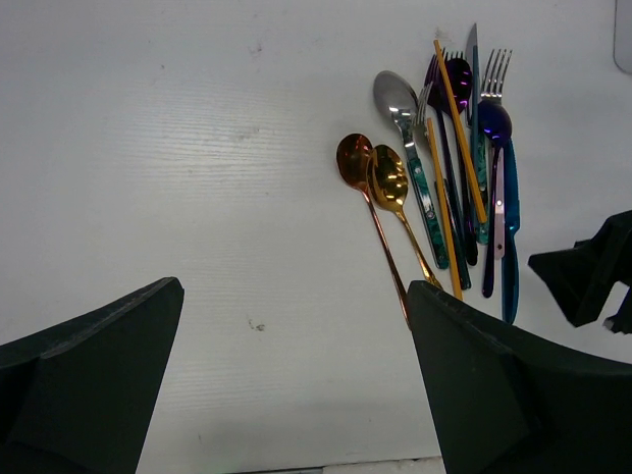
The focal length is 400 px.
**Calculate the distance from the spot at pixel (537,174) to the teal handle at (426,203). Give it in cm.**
13.3 centimeters

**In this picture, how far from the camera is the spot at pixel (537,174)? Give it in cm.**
That's 42.7 centimeters.

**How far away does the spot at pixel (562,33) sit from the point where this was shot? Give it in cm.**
It's about 44.0 centimeters away.

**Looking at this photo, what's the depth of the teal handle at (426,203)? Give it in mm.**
It's about 401 millimeters away.

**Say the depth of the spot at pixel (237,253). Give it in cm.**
The camera is 38.0 centimeters from the spot at pixel (237,253).

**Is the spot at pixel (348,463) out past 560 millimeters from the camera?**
No

